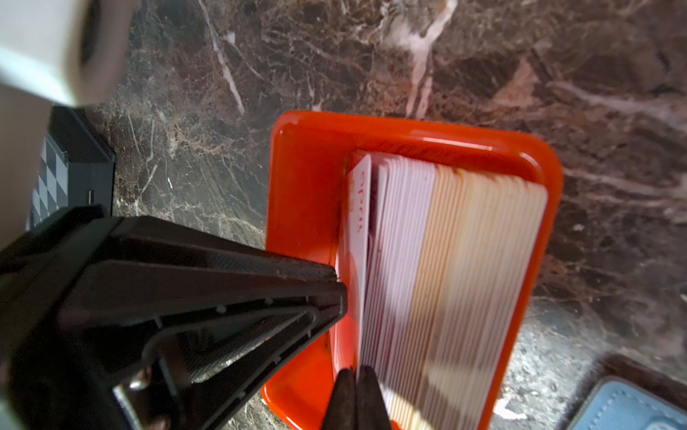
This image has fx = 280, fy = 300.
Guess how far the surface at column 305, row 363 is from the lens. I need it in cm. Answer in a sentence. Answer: The distance from the camera to the surface at column 305, row 363 is 15.4 centimeters.
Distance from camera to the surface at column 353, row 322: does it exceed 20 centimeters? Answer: No
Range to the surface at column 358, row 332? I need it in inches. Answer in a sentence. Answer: In this image, the depth of the surface at column 358, row 332 is roughly 3.9 inches.
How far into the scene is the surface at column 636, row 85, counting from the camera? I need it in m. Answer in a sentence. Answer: The distance between the lens and the surface at column 636, row 85 is 0.082 meters.
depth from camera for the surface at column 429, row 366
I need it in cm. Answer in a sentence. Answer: From the viewpoint of this photo, the surface at column 429, row 366 is 8.6 centimeters away.
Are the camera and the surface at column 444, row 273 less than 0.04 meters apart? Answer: No
